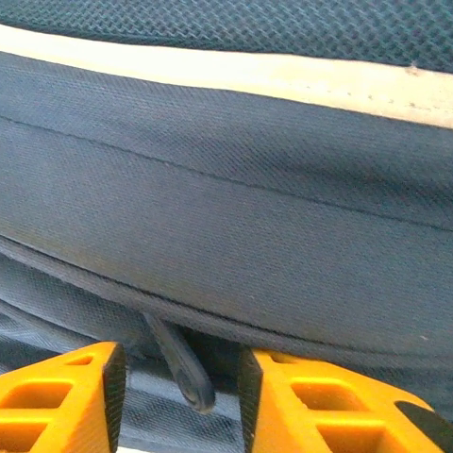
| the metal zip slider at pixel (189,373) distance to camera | 8 centimetres |
